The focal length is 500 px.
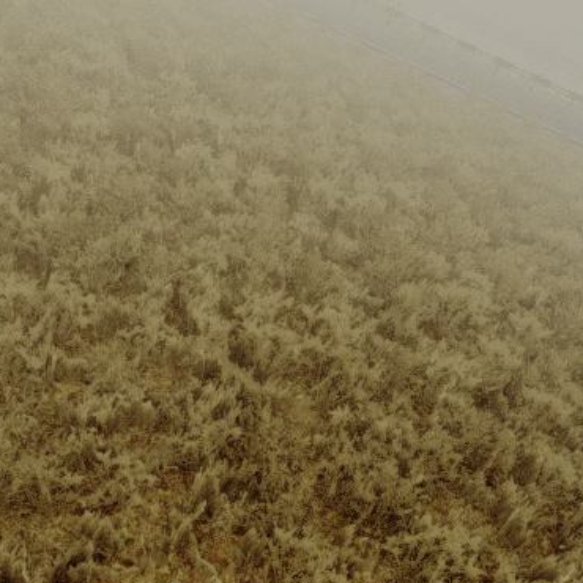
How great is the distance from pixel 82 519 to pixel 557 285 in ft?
23.4

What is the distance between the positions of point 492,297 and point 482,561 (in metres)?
3.97

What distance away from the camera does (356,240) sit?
695 centimetres

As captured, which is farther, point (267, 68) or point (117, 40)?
point (267, 68)

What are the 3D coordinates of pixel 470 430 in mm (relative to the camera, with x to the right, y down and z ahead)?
(1645, 1279, 4496)

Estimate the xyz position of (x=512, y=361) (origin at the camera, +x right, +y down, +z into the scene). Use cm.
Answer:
(248, 78, 546)

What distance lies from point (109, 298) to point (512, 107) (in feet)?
62.5

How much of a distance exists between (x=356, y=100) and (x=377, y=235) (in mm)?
5942

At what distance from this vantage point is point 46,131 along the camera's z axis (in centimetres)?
661

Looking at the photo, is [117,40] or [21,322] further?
[117,40]

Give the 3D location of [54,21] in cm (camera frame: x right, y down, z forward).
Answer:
(-428, -491, 958)

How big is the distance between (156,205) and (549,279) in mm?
5914

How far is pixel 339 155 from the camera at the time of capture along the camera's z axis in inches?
388

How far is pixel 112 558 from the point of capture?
321 centimetres

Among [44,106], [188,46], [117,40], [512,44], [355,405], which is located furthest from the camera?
[512,44]

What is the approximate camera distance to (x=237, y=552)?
10.8ft

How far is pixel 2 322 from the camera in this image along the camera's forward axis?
442 cm

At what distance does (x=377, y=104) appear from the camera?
1283 cm

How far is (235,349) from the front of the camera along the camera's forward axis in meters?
4.88

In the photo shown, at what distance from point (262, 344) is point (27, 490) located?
204 cm

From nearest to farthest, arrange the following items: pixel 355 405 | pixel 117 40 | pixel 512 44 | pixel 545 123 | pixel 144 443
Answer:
pixel 144 443
pixel 355 405
pixel 117 40
pixel 545 123
pixel 512 44

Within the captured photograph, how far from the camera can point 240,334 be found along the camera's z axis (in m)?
4.78

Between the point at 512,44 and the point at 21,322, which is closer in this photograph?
the point at 21,322
